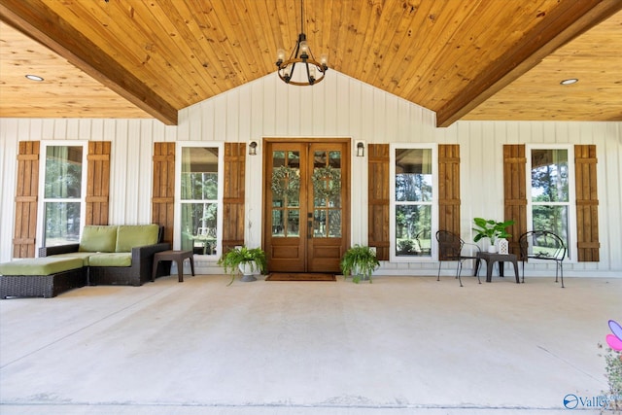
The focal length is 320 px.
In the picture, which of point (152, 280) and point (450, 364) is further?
point (152, 280)

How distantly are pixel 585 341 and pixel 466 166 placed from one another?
11.7 ft

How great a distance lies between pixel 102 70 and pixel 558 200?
7185 mm

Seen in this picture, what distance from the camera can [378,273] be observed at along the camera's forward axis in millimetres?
5516

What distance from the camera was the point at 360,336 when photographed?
270 cm

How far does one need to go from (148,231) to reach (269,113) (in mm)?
2879

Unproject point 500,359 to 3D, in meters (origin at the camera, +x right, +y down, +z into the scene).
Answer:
(1.35, 1.08, 2.28)

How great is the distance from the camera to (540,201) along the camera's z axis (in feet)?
18.4

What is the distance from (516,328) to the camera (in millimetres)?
2938

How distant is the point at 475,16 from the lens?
3.26 m

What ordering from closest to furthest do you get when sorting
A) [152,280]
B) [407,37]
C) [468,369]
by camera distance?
[468,369], [407,37], [152,280]

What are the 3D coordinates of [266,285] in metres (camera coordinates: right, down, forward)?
(-0.65, 1.15, 4.71)

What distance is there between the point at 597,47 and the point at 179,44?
4673mm

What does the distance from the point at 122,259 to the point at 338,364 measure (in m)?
3.75

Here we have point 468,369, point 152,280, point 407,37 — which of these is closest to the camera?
point 468,369

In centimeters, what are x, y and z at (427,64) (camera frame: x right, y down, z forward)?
(160, -197, 440)

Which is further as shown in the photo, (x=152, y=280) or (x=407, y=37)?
(x=152, y=280)

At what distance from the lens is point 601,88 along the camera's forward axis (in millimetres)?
4328

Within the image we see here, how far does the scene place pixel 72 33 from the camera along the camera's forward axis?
128 inches

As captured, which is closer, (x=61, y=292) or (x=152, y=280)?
(x=61, y=292)

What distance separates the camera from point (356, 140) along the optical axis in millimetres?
5621

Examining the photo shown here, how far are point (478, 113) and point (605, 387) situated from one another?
442 centimetres

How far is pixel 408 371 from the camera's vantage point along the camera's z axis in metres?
2.10
